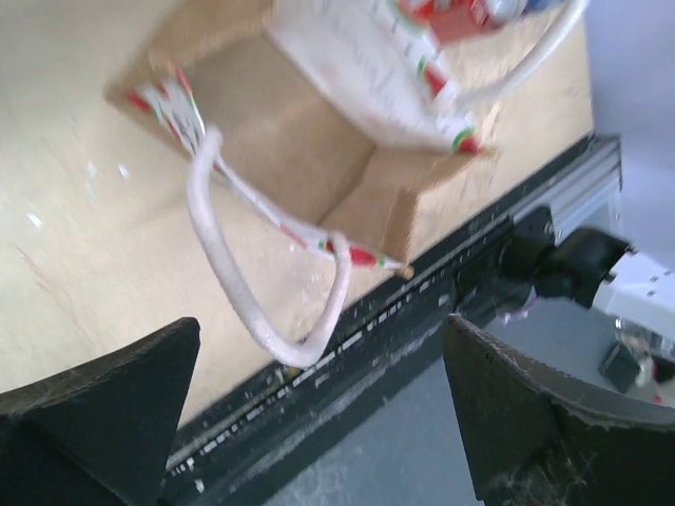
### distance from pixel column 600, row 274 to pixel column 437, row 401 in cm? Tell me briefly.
About 27.3 centimeters apart.

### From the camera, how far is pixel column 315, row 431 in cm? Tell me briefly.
Looks like 47.6 centimeters.

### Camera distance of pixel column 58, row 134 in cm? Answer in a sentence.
The camera is 29.8 centimeters from pixel column 58, row 134.

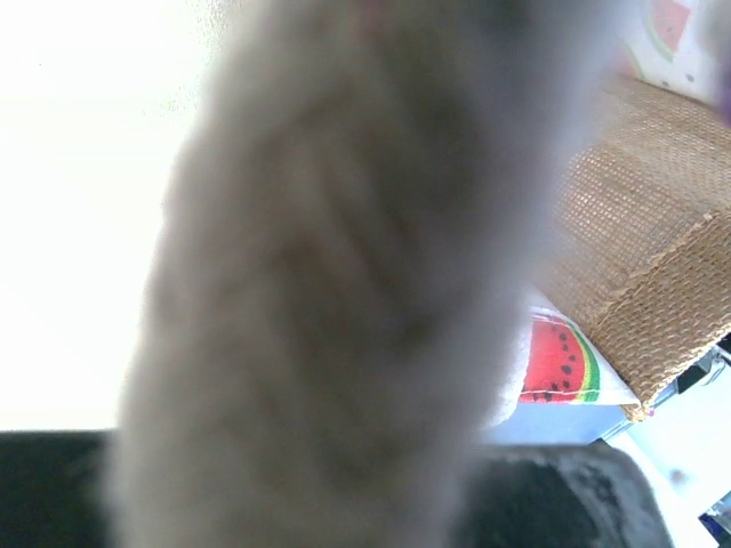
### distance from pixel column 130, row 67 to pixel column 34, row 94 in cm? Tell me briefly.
About 3.1 centimeters apart.

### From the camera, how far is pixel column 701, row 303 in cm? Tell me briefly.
Looks like 17.8 centimeters.

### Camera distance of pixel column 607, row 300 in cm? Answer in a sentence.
The camera is 19.8 centimeters from pixel column 607, row 300.

